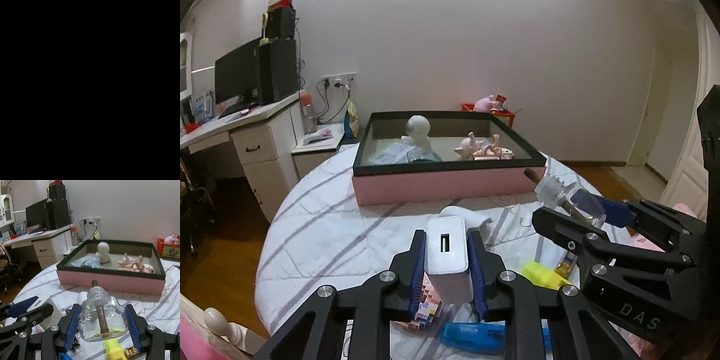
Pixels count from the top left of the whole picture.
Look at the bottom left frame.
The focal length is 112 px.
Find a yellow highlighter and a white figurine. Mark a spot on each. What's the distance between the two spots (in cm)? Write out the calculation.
Yellow highlighter: at (120, 359), depth ≈ 12.9 cm
White figurine: at (103, 252), depth ≈ 36.4 cm
Gap across the image ≈ 20.6 cm
Depth gap = 36.4 − 12.9 = 23.5 cm
Straight-line distance = √(gap across the image² + depth gap²) = √(20.6² + 23.5²) = 31.3 cm
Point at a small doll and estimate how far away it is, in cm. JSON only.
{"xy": [132, 265], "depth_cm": 29.8}
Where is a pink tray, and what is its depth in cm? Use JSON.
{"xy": [111, 282], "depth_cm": 26.4}
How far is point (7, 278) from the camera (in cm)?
134.9
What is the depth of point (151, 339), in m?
0.065
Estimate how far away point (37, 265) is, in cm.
202.8
